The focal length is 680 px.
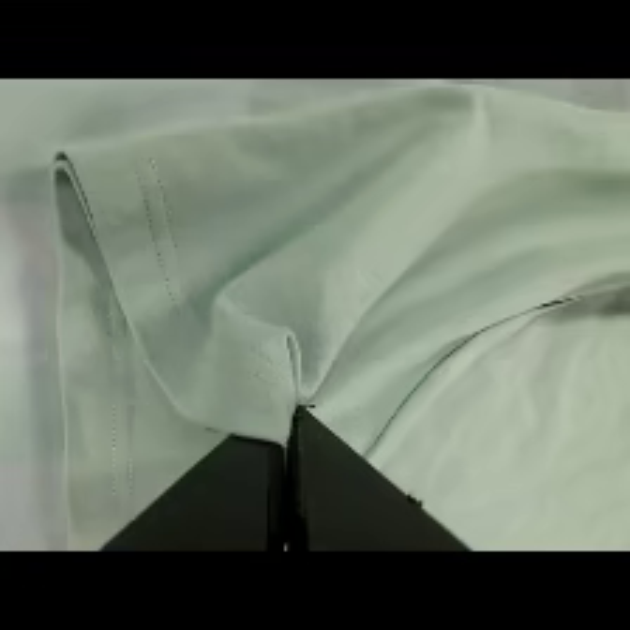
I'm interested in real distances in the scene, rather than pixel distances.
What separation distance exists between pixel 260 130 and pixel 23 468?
0.418 ft

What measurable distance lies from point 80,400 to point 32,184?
0.066 metres

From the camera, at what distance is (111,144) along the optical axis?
0.195 meters

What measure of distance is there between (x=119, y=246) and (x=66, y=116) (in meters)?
0.039

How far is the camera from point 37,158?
0.612 ft

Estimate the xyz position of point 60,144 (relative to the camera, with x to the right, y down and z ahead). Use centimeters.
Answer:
(-6.5, -5.1, 18.9)

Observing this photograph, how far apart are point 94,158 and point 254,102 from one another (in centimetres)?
5.5

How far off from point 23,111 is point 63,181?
0.021 metres

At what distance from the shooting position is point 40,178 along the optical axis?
18.8 cm

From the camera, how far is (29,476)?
20.8 cm

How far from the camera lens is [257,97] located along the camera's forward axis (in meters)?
0.216

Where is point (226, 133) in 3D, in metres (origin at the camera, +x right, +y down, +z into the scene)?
(-0.021, -0.060, 0.209)

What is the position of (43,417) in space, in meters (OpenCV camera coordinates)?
(-0.076, 0.028, 0.205)

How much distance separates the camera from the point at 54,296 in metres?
0.199

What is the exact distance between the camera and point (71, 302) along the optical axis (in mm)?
201

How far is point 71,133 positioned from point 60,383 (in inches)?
2.87

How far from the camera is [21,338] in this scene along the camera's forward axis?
0.644 ft

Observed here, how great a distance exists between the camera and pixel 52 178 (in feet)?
0.615
